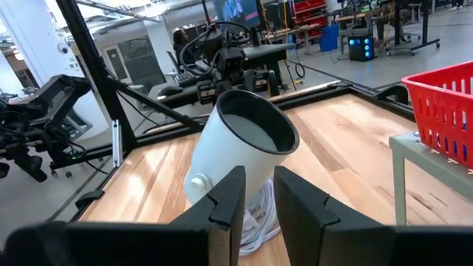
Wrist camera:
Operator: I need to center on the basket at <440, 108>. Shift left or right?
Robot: right
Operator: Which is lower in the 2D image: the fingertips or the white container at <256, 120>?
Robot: The fingertips
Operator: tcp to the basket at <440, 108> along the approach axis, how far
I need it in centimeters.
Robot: 6.5
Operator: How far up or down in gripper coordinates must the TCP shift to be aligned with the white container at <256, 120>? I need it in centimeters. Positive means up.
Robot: -4.5
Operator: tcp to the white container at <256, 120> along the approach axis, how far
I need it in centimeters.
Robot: 22.5
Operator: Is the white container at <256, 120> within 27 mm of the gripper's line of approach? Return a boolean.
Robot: False
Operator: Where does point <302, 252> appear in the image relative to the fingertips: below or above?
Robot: Below
